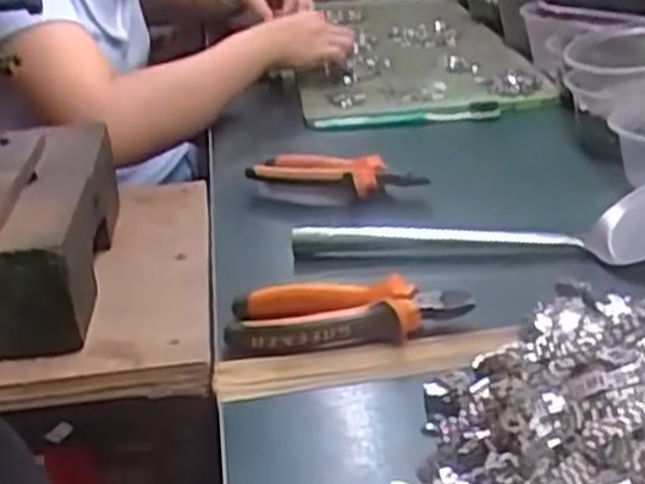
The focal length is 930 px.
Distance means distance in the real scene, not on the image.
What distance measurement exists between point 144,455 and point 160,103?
0.71 m

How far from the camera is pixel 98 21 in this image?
1.19 m

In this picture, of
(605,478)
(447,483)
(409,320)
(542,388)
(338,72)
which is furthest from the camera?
(338,72)

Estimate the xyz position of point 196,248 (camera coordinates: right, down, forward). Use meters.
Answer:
(-0.102, 0.005, 0.747)

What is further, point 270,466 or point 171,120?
point 171,120

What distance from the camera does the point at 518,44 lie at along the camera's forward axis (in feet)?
4.26

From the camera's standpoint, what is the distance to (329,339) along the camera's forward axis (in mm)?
564

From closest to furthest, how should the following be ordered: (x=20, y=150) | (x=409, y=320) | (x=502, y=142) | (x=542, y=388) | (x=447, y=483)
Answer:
(x=447, y=483)
(x=542, y=388)
(x=409, y=320)
(x=20, y=150)
(x=502, y=142)

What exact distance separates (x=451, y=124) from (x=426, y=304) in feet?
1.53

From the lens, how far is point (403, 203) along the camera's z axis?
0.81 metres

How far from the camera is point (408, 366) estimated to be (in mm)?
557

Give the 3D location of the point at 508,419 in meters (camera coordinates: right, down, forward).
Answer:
(0.093, 0.088, 0.460)

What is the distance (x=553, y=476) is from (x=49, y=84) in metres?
0.91

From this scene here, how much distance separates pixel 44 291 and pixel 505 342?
296 mm

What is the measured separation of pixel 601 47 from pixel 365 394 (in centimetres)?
52.3

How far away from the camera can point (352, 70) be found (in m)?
1.23

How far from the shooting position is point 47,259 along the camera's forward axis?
0.59 metres

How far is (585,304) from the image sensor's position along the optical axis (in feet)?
1.89

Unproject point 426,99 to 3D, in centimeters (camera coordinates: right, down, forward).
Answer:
(11.5, -15.6, 101.5)

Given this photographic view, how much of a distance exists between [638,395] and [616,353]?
0.04 meters

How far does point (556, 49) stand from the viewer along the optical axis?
3.335 ft

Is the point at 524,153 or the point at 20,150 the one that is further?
the point at 524,153

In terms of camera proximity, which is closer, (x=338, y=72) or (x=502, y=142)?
(x=502, y=142)
